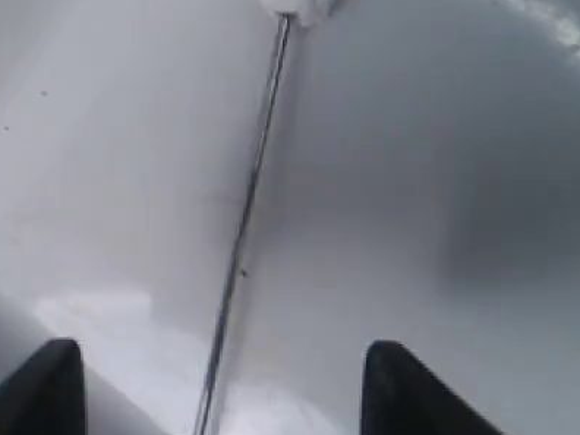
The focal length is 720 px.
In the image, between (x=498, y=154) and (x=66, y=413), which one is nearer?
(x=66, y=413)

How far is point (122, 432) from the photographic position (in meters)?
0.16

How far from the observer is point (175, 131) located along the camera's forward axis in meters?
0.16

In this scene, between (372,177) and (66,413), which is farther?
(372,177)

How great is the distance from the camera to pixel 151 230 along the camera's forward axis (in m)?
0.16

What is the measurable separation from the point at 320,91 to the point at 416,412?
84mm

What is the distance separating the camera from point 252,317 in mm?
162

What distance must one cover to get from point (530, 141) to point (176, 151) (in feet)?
0.25

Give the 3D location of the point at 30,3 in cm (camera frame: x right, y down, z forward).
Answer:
(-6.0, -4.9, 16.1)

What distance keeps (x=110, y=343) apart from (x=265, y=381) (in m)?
0.04

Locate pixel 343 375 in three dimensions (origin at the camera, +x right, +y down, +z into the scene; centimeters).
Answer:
(1.1, 3.4, 16.0)

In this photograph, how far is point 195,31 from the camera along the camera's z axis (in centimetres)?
16.1

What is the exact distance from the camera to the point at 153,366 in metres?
0.16

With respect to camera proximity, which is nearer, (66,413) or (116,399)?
(66,413)

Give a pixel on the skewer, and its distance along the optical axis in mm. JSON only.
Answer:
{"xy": [235, 277], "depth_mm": 162}

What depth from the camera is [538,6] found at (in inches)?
6.13

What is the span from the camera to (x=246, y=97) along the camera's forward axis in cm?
16.1

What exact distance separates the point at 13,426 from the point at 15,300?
88mm
